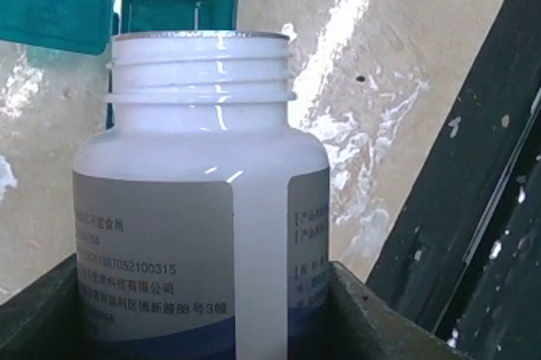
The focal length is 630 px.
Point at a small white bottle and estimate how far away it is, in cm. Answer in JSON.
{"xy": [202, 197], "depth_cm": 10.1}
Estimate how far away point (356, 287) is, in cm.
11.7
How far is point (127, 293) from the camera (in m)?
0.106
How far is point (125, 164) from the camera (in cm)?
10.4
